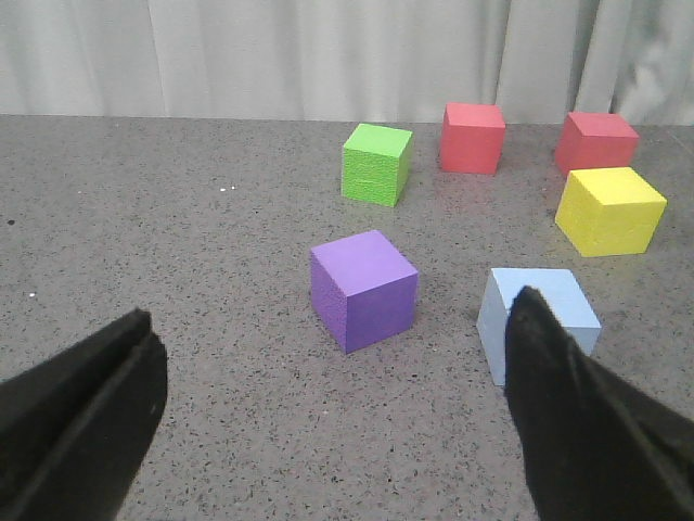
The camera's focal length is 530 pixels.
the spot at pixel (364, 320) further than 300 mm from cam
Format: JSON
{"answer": true}
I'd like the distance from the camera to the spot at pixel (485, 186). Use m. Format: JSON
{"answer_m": 0.60}
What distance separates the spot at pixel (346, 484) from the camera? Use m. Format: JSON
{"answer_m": 0.32}
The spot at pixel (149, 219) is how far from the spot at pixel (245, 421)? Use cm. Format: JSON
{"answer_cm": 26}
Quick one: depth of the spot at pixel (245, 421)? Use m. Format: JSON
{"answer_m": 0.35}
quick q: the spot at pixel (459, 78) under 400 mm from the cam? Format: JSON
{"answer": false}
